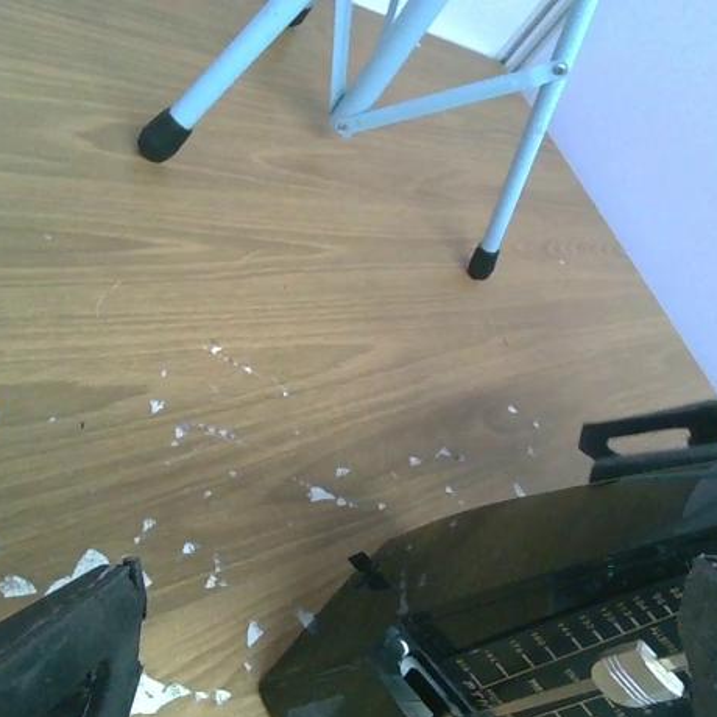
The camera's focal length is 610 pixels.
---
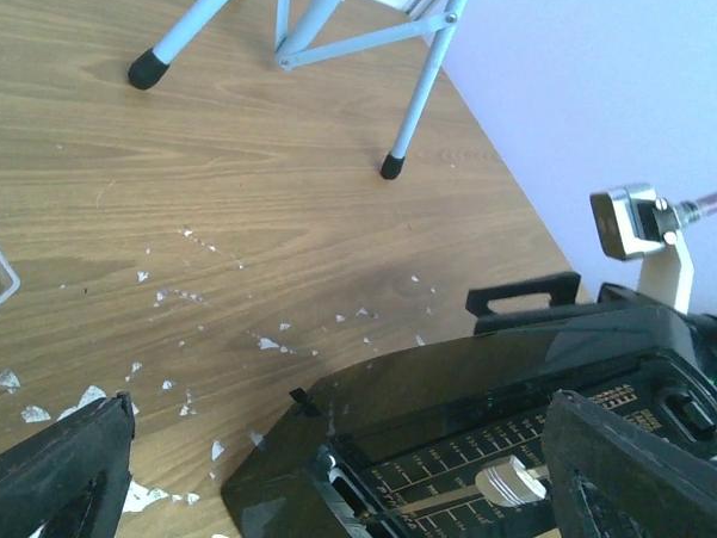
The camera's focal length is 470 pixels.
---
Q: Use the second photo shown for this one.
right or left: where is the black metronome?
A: right
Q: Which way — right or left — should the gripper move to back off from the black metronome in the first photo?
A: left
